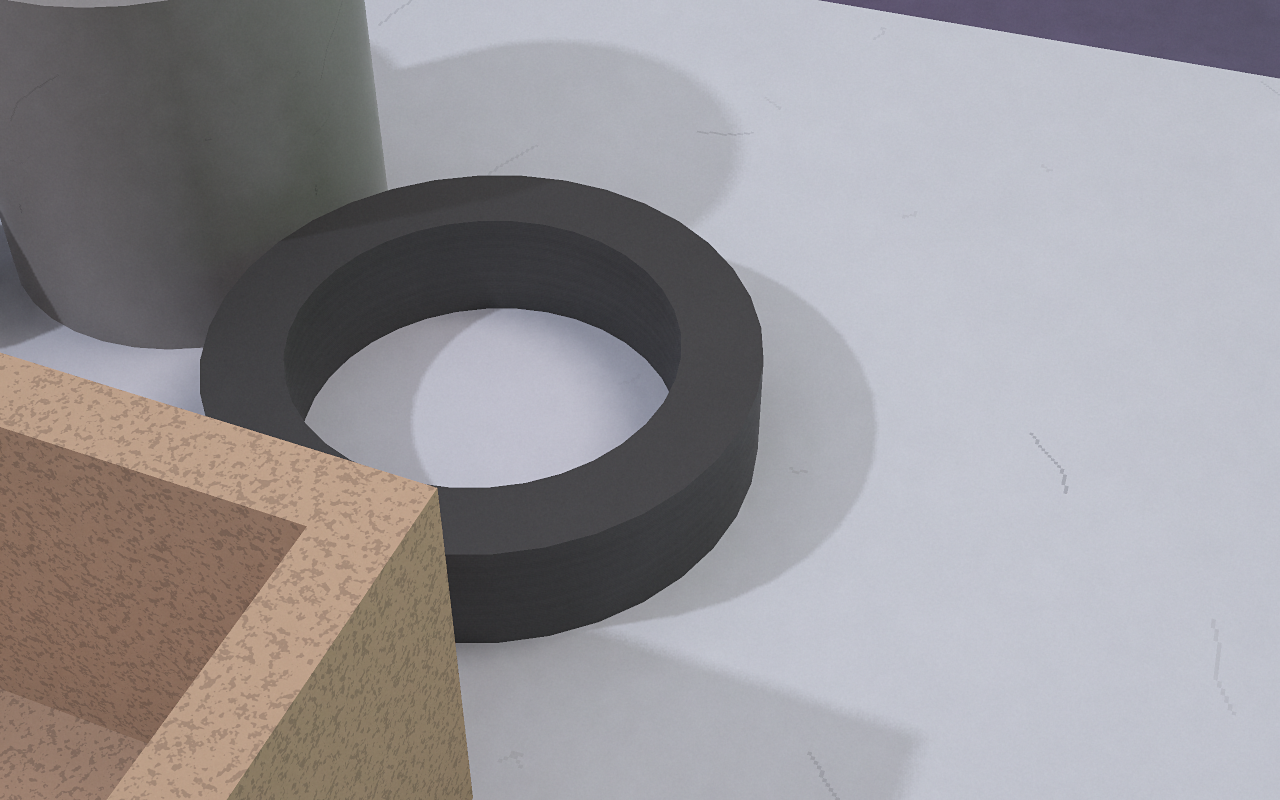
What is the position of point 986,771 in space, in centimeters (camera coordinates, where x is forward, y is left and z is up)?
(29.7, -5.8, -6.2)

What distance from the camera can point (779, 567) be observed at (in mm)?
329

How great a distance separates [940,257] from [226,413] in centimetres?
16.3

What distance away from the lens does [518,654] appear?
31.5 centimetres

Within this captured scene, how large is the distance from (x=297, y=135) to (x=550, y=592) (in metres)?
0.11

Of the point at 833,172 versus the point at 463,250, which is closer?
the point at 463,250

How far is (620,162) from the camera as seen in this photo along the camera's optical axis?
1.380 ft

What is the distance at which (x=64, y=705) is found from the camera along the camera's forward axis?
30.0cm

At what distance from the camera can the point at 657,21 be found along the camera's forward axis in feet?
1.53

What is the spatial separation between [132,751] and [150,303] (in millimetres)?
105

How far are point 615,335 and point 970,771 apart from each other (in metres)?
0.12

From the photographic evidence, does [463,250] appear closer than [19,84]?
No

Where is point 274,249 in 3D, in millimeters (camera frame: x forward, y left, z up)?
(359, 74, 31)

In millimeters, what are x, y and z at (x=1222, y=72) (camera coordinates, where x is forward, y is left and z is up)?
(448, -148, 83)

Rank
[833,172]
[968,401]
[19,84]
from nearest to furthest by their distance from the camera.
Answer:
[19,84]
[968,401]
[833,172]

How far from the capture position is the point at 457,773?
28.2 centimetres

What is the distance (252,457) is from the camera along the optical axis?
0.24 meters

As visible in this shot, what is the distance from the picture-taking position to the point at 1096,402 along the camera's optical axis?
0.36 metres

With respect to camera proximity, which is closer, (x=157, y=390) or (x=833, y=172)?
(x=157, y=390)

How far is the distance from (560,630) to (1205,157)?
0.682 feet

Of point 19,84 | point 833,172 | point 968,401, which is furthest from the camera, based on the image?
point 833,172

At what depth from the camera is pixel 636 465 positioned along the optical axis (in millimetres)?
315

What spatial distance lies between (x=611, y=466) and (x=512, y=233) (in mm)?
74
